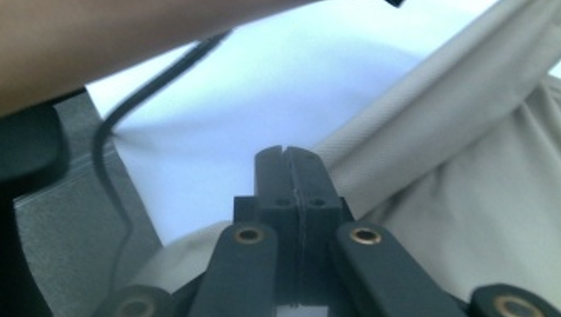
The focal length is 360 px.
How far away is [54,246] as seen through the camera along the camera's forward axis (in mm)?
1012

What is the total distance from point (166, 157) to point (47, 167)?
0.274ft

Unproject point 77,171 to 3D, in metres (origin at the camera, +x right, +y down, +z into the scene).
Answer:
(-0.709, 0.044, 1.211)

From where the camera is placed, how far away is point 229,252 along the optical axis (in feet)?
0.209

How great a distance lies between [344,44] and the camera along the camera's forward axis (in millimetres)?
392

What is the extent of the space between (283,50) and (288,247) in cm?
33.0

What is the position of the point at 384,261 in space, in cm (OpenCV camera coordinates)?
(1.8, 1.8, 6.4)

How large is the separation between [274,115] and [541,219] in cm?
19.9

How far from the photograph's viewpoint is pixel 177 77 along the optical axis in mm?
328

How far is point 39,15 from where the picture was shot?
0.144 metres

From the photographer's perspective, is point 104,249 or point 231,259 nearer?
point 231,259

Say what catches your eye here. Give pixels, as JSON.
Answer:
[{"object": "garment", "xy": [475, 112]}]

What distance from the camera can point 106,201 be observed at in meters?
1.126

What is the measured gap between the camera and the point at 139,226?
3.506 ft

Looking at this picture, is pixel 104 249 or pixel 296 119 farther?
pixel 104 249

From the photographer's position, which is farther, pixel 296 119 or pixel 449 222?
pixel 296 119

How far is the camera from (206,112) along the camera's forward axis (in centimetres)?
31.6

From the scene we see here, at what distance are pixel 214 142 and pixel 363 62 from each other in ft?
0.574
